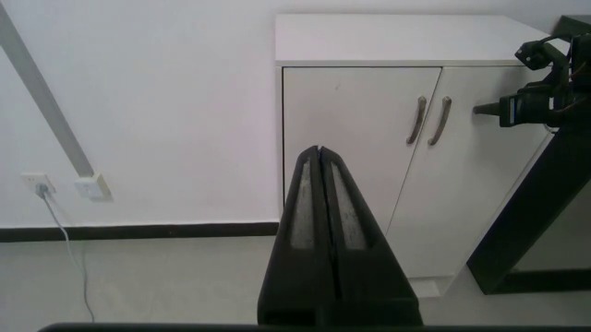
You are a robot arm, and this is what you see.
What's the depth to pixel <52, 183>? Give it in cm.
About 90.4 centimetres from the camera.
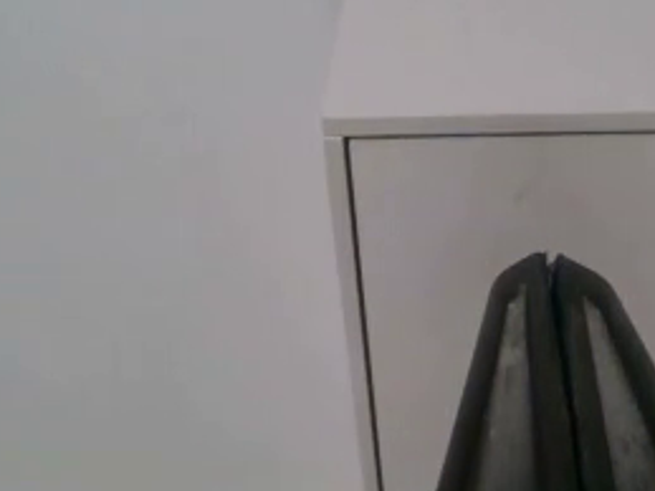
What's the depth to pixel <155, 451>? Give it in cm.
About 93.7 centimetres from the camera.
